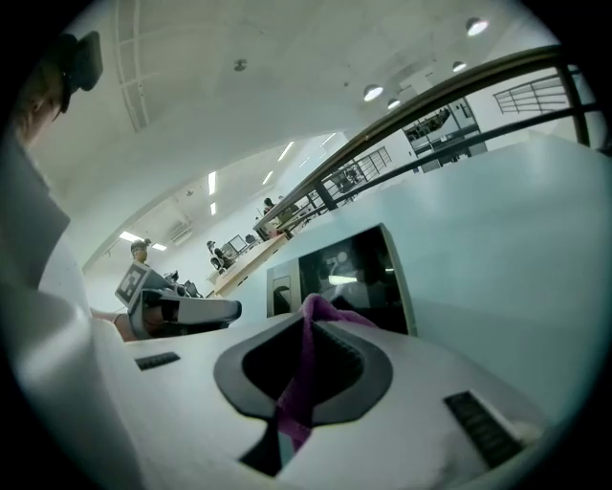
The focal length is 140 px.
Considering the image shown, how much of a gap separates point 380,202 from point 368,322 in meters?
0.448

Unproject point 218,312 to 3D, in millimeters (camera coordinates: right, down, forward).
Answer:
(-106, 85, 146)

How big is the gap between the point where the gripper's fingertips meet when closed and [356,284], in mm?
50

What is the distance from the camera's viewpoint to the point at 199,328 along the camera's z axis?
0.152 meters

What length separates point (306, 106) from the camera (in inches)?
101.80

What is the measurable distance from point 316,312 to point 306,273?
0.153 ft

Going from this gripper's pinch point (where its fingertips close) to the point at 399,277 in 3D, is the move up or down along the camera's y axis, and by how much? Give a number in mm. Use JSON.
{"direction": "up", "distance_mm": 26}

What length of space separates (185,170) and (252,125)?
1.385 m

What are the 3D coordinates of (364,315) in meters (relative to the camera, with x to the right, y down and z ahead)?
(0.046, 0.060, 0.106)

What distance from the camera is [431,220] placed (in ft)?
0.708

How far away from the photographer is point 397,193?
42.3 cm

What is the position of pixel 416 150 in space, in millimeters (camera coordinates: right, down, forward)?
(4302, -3592, 4363)

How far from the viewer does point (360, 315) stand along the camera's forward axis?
0.350 ft

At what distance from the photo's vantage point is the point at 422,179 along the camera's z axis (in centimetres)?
38.9

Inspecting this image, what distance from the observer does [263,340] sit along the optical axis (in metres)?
0.067

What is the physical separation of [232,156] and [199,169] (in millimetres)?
579

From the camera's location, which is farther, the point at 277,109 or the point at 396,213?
the point at 277,109

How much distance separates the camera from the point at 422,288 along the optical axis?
13.7cm

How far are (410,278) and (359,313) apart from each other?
10.7 centimetres

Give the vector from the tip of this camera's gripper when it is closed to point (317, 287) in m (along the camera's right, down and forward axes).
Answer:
(0.017, -0.009, 0.027)

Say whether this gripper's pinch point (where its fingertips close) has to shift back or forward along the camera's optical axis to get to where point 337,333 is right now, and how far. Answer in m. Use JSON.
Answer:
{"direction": "back", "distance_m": 0.028}

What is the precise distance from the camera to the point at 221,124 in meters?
1.747

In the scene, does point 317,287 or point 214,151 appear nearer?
point 317,287

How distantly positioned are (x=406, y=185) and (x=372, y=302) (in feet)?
1.677

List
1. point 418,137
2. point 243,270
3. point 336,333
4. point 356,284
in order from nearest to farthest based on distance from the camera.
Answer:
point 336,333 → point 356,284 → point 243,270 → point 418,137

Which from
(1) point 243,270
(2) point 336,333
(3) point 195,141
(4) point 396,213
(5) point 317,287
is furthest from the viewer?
(3) point 195,141

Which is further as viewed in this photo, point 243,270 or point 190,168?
point 190,168
